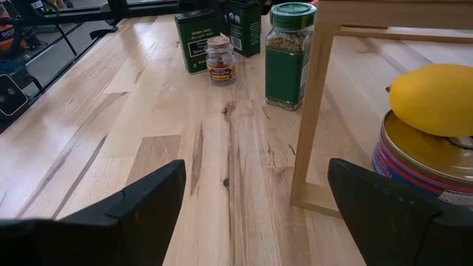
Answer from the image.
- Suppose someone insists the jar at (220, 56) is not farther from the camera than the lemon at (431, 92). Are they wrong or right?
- wrong
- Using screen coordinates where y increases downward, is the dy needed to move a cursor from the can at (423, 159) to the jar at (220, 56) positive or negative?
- negative
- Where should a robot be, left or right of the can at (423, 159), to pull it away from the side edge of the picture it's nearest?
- left
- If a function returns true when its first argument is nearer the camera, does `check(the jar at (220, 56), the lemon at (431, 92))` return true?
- no
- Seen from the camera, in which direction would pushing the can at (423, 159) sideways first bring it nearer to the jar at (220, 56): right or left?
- left
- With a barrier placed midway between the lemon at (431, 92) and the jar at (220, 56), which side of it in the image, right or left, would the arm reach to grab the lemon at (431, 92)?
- right
